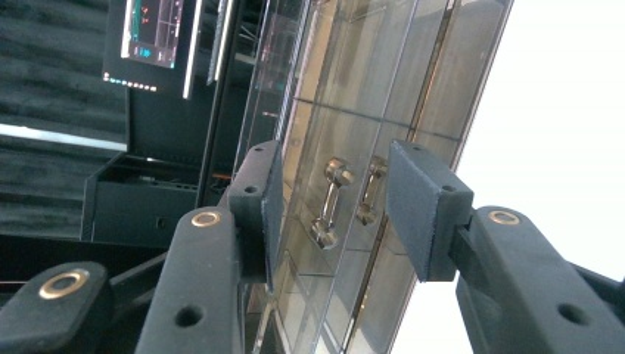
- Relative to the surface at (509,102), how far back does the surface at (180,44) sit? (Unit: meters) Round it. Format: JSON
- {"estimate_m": 1.23}
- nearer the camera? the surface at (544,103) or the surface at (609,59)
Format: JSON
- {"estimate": "surface at (609,59)"}
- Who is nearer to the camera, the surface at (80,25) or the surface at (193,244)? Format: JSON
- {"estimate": "surface at (193,244)"}
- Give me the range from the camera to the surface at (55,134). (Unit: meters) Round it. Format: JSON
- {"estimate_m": 1.62}
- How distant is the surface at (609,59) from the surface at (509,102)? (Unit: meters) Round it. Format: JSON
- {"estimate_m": 0.04}
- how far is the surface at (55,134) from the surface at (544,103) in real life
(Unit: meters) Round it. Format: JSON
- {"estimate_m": 2.05}
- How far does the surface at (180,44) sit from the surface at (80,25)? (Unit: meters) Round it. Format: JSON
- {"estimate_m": 0.61}
